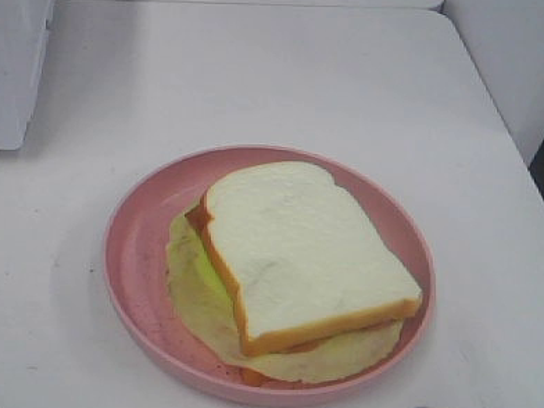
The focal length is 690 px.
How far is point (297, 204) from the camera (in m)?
0.44
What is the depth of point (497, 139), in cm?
57.5
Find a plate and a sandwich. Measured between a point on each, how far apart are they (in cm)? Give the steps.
Plate: at (140, 272), depth ≈ 45.4 cm
Sandwich: at (300, 257), depth ≈ 41.0 cm
Offset across the image ≈ 9.9 cm
Depth offset = 45.4 - 41.0 = 4.4 cm
Straight-line distance = sqrt(offset across the image^2 + depth offset^2) = sqrt(9.9^2 + 4.4^2) = 10.8 cm
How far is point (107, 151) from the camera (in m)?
0.54
